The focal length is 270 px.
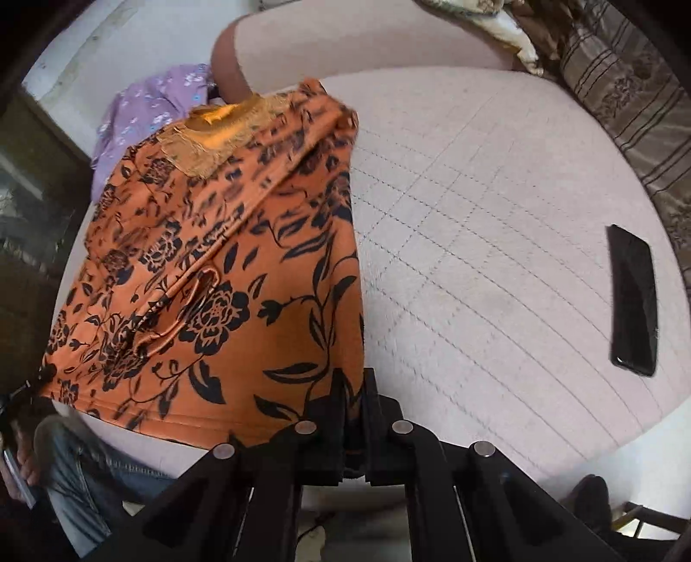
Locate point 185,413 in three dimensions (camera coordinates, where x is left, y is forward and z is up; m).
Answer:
(0.097, 0.130, -0.068)

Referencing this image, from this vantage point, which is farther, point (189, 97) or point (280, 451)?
point (189, 97)

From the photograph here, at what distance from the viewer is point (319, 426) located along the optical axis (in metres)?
0.074

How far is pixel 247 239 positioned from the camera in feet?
0.633

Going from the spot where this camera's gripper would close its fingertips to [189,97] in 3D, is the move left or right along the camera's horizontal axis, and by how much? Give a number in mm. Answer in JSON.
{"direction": "left", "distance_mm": 363}

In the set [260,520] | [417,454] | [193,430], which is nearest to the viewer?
[260,520]

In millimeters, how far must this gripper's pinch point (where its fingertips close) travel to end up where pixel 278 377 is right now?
37

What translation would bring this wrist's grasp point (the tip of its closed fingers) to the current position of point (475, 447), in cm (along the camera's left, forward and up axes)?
(-3.5, -6.9, -0.4)

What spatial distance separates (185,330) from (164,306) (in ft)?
0.122

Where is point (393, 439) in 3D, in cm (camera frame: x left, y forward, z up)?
(-1.3, 6.7, -3.9)

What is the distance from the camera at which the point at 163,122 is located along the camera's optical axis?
0.390 meters

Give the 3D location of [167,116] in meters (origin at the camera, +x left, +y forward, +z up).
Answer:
(0.407, 0.391, 0.418)

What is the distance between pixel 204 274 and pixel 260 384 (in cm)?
10.4

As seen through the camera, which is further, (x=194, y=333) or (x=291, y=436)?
(x=194, y=333)

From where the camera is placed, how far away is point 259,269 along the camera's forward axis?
0.175 meters

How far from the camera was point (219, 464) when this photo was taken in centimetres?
5.4

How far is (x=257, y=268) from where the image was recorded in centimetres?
17.6

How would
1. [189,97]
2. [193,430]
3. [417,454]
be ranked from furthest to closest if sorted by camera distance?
[189,97] > [193,430] > [417,454]

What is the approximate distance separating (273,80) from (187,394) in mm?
662

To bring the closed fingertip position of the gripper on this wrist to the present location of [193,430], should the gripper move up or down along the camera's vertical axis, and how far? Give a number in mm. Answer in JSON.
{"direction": "down", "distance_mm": 39}

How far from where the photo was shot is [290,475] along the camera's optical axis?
0.171 feet

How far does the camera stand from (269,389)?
130 millimetres

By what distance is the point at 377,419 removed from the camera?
0.253 feet

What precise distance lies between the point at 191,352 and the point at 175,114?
588 mm

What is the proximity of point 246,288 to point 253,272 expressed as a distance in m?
0.013
